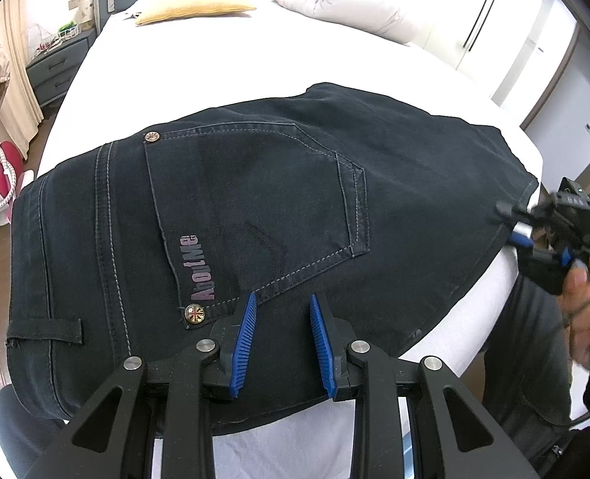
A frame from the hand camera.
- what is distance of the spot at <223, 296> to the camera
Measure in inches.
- 5.1 in
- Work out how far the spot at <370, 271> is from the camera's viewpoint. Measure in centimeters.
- 15.6 cm
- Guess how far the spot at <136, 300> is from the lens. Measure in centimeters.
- 11.3 cm
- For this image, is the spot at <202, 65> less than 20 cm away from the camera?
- no
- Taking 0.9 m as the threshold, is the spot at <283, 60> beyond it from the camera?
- no
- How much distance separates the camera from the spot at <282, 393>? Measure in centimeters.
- 11.3 cm
